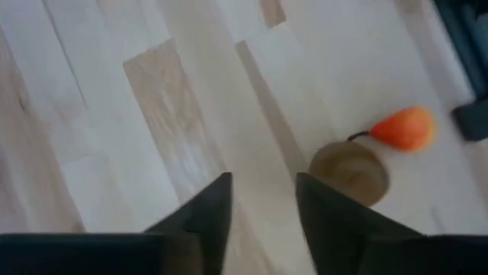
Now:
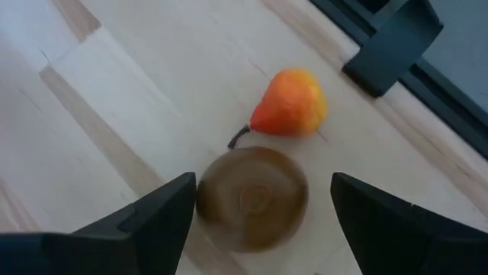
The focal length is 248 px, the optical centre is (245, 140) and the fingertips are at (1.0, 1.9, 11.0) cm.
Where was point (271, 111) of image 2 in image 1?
[390, 131]
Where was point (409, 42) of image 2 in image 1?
out of view
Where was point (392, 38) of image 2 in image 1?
out of view
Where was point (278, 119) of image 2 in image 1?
[392, 137]
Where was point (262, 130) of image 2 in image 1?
[376, 137]
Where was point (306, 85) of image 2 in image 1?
[426, 125]
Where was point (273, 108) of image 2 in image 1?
[393, 130]
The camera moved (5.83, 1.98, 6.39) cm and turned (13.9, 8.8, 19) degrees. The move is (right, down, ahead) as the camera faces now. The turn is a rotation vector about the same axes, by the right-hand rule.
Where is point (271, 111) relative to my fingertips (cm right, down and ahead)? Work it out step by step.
Match in image 1: (390, 131)
Lens distortion: small
Without the rotation = (390, 131) rotated by (-13.9, -8.8, -19) degrees = (343, 151)
Disparity in x = 343 − 271 = 72 px
Pixels from centre = 343 − 245 = 98 px
Depth = (focal length × move right − pixels from centre × move ahead) / disparity = (248 × 5.83 − 98 × 6.39) / 72 = (1445.84 − 626.22) / 72 = 819.62 / 72 = 11.4 cm
Right of the camera = (x − centre x) × depth / focal length = (271 − 245) × 11.4 / 248 = 1.2 cm
Down from the camera = (y − centre y) × depth / focal length = (111 − 140) × 11.4 / 248 = -1.3 cm
Offset = (right, down, depth) − fingertips = (1.2, -1.3, 11.4) − (1.0, 1.9, 11.0) = (0.2, -3.2, 0.4) cm
Is that point where the fingertips would close? no
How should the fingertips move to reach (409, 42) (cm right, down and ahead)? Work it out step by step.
Match in image 1: out of view, so can't triangulate
Depth ≈ 12.8 cm
Right of the camera = (x − centre x) × depth / focal length = (409 − 245) × 12.8 / 248 = 8.5 cm
Down from the camera = (y − centre y) × depth / focal length = (42 − 140) × 12.8 / 248 = -5.1 cm
Offset = (right, down, depth) − fingertips = (8.5, -5.1, 12.8) − (1.0, 1.9, 11.0) = (7.5, -7.0, 1.8) cm
Is that point where the fingertips would close? no
